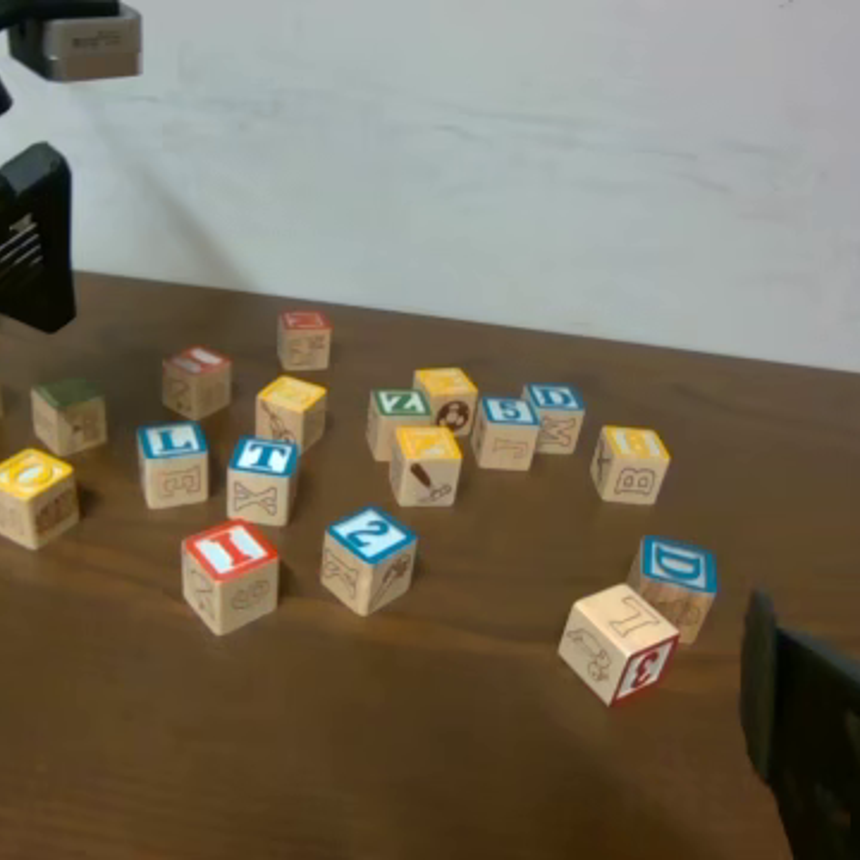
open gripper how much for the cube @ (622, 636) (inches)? 1.8 inches.
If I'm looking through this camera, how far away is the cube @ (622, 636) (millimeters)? 298 millimeters.
